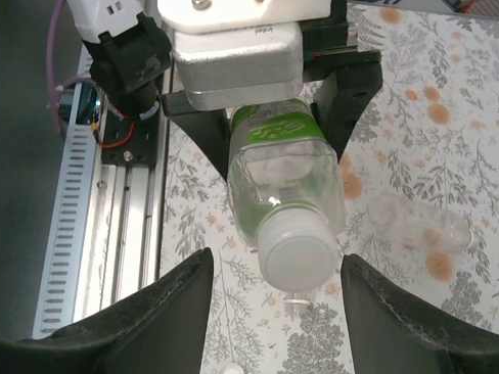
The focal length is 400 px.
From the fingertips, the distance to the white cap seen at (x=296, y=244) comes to 1.0 cm.
